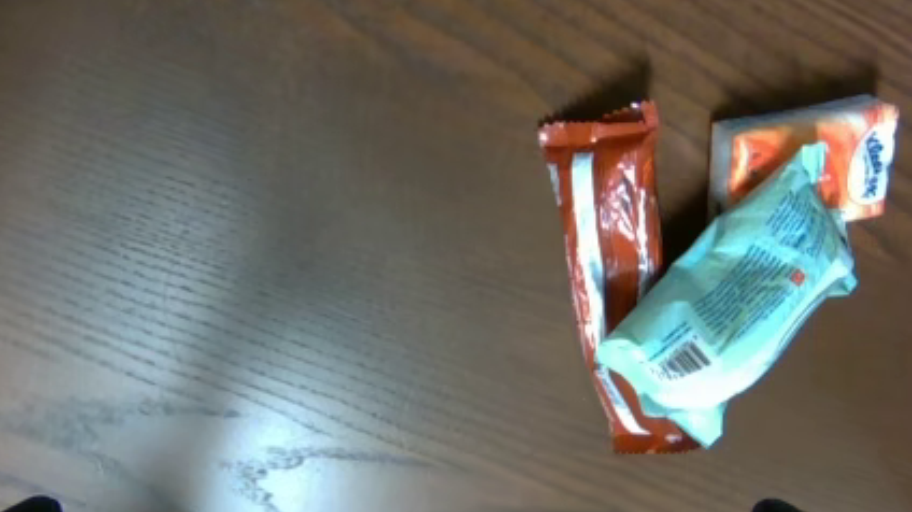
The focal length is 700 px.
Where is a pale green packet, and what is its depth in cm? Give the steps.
Position in the image: (708, 330)
Edges: (697, 244), (794, 332)
Apparent size = sqrt((794 - 697)**2 + (332 - 244)**2) = 131 px
True size ~ 5.4 cm
Depth = focal length * true size / apparent size = 700 * 5.4 / 131 = 28.9 cm
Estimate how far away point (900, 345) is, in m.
0.370
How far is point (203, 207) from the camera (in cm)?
31.2
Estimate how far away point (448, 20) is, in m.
0.293
